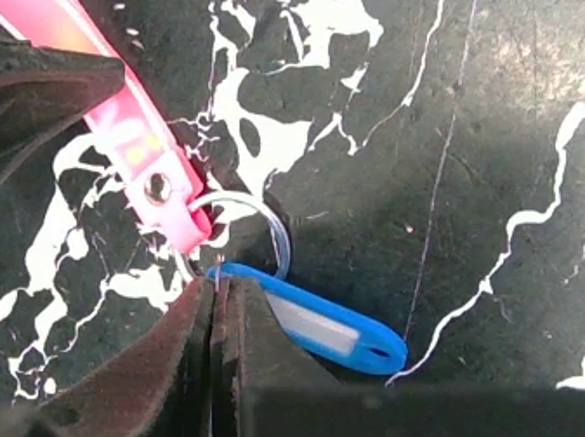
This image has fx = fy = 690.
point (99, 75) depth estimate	16 cm
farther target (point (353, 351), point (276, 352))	point (353, 351)
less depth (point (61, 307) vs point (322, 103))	point (322, 103)
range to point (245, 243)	17 cm
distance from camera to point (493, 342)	15 cm
